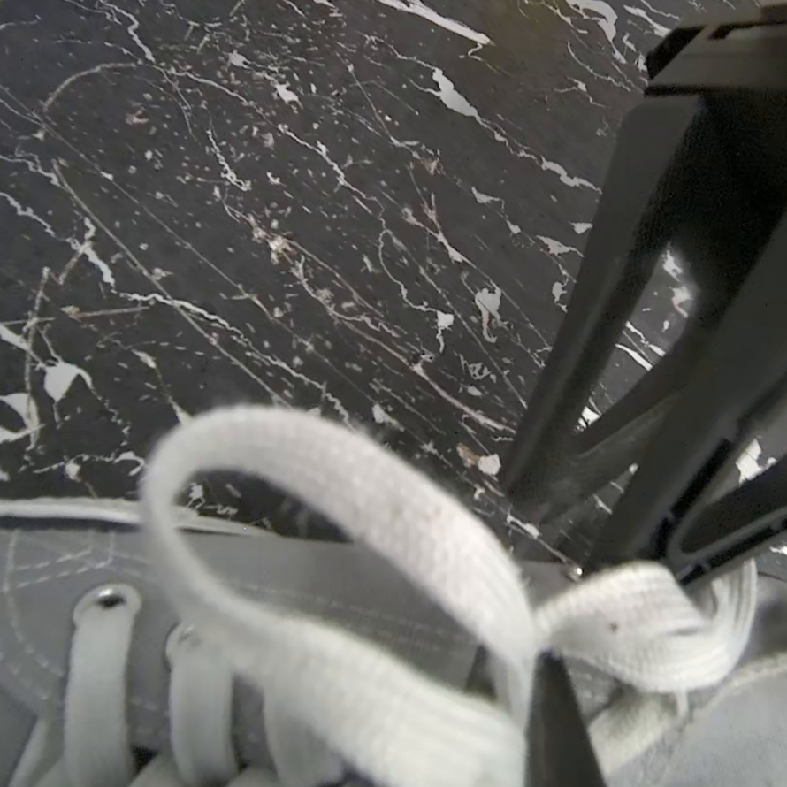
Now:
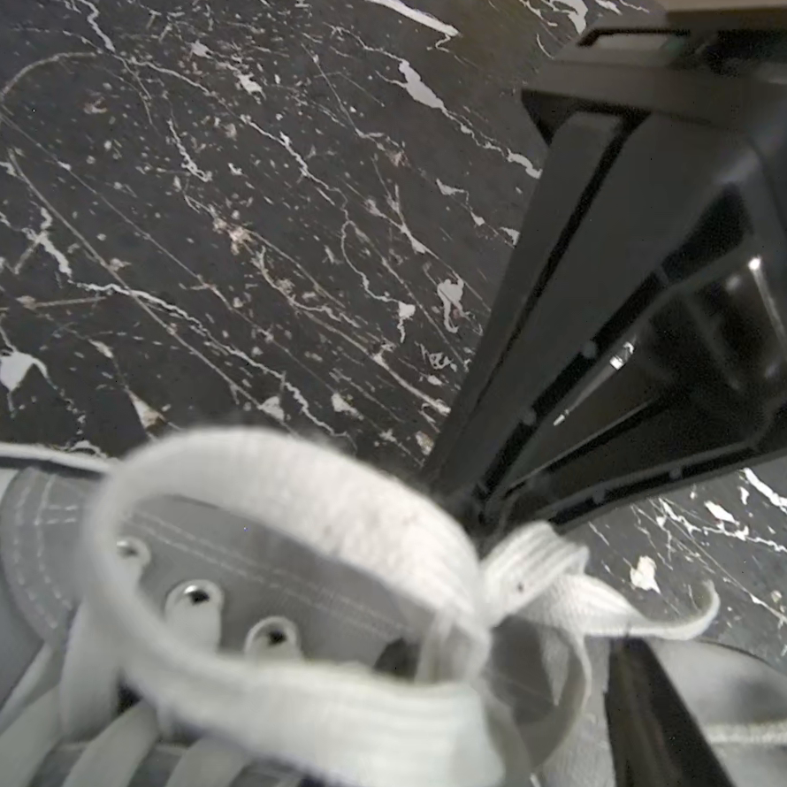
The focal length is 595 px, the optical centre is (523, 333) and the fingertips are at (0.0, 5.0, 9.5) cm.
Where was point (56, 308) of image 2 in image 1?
[100, 318]
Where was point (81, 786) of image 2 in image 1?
out of view
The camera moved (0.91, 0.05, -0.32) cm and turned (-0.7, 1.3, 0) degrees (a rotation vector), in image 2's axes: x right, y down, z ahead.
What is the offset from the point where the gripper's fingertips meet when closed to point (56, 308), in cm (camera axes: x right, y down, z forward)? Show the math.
In image 1: (100, 318)
Lens distortion: small
Without the rotation = (100, 318) rotated by (0.7, -1.3, 0) degrees = (79, 310)
Parallax in x = 79 - 56 = 23 px
Pixels from centre = 79 - 523 = -444 px
Depth = (focal length * move right - pixels from centre * move ahead) / parallax = (595 * 0.91 - (-444) * (-0.32)) / 23 = (541.45 - 142.08) / 23 = 399.37 / 23 = 17.4 cm
Right of the camera = (x - centre x) * depth / focal length = (56 - 523) * 17.4 / 595 = -13.7 cm
Down from the camera = (y - centre y) * depth / focal length = (308 - 333) * 17.4 / 595 = -0.7 cm
From the fingertips = (right, down, depth) - fingertips = (-13.7, -0.7, 17.4) - (0.0, 5.0, 9.5) = (-13.7, -5.7, 7.9) cm
Between the fingers? no
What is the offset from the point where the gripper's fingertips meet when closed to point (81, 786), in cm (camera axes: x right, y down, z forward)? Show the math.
In image 1: out of view, so can't triangulate
Estimated depth ~ 9.4 cm
Right of the camera ~ -7.0 cm
Down from the camera ~ 6.8 cm
From the fingertips = (right, down, depth) - fingertips = (-7.0, 6.8, 9.4) - (0.0, 5.0, 9.5) = (-7.0, 1.8, -0.1) cm
Between the fingers? no
